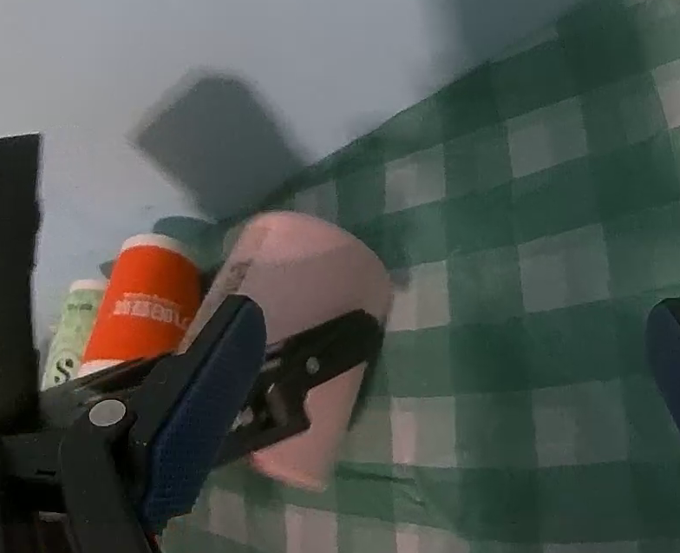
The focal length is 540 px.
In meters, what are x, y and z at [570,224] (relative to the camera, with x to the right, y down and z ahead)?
(0.087, -0.018, 0.189)

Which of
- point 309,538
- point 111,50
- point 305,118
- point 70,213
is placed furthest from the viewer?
point 70,213

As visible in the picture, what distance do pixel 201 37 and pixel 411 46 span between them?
9.6cm

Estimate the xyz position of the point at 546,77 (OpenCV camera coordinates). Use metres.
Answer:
(0.089, -0.085, 0.208)

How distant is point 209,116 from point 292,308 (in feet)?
0.424

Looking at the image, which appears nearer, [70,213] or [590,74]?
[590,74]

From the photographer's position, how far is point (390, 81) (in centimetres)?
24.4

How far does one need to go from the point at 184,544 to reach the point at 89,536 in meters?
0.305

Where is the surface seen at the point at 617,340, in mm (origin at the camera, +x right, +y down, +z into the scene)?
(93, 26, 167)

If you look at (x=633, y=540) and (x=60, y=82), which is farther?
(x=60, y=82)

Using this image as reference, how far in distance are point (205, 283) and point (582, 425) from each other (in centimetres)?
25.7

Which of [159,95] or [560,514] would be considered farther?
[159,95]

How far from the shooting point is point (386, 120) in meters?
0.271

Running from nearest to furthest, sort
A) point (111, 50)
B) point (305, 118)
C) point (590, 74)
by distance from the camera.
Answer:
point (590, 74) < point (111, 50) < point (305, 118)

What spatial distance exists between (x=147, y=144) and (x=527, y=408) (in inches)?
9.39

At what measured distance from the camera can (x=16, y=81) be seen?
23.4 cm

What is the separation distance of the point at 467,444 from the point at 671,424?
79mm

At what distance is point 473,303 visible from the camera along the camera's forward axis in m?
0.213

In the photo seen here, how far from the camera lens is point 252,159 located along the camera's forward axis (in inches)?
11.91

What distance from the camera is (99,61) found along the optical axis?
8.90 inches

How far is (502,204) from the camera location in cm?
21.3

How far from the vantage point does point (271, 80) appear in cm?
24.3

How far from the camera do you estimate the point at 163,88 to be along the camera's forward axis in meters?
0.246
